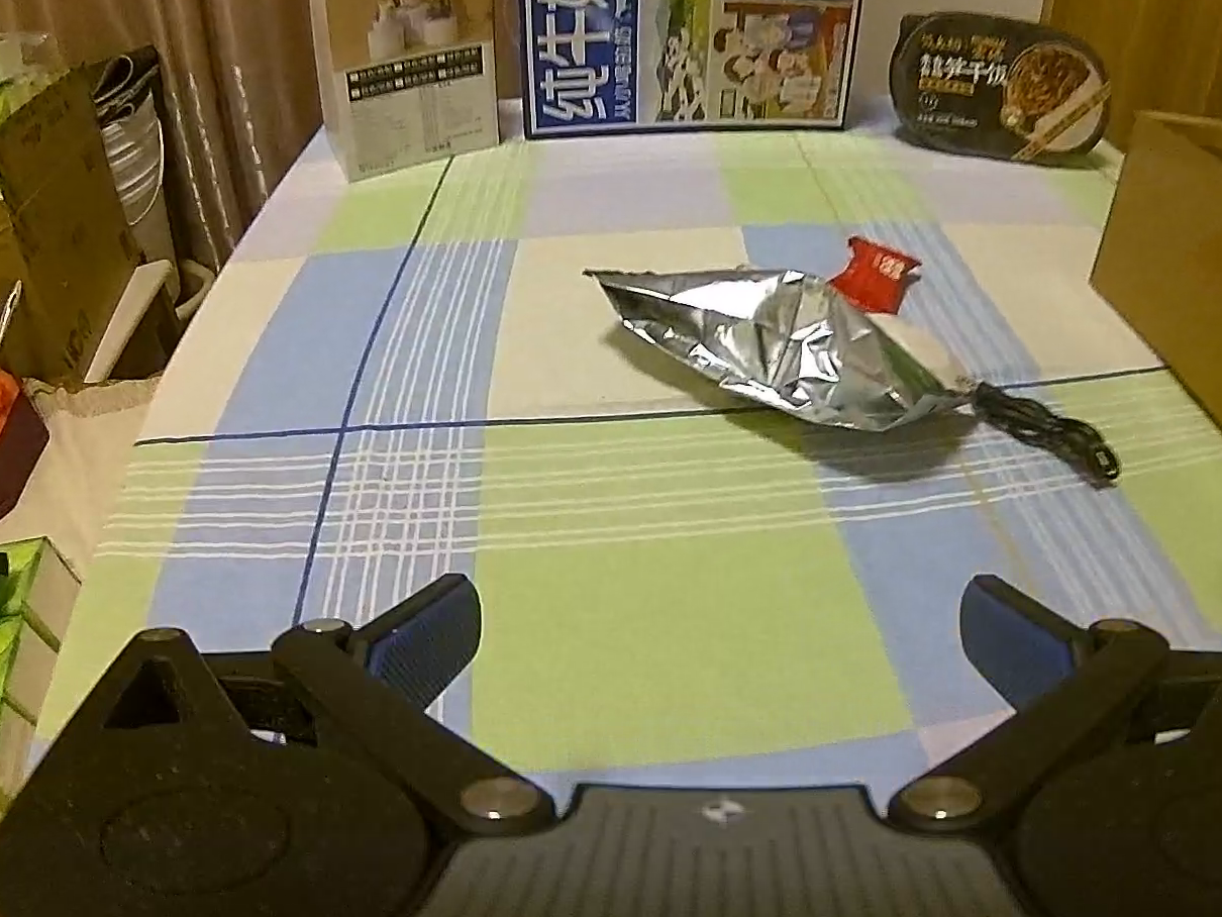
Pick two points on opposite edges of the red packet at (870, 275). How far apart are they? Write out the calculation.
Physical size ≈ 3.8 cm
Edges: (846, 265), (907, 291)
Size in the image = √((907 - 846)² + (291 - 265)²) = 66 px
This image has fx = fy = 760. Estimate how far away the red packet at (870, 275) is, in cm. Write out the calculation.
Distance from the camera = focal length · physical size / size in the image = 760 · 3.8 / 66 = 43.8 cm
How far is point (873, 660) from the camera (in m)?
0.25
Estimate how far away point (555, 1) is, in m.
0.51
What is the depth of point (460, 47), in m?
0.50
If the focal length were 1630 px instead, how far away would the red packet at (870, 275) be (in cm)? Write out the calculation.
Distance from the camera = focal length · physical size / size in the image = 1630 · 3.8 / 66 = 93.8 cm
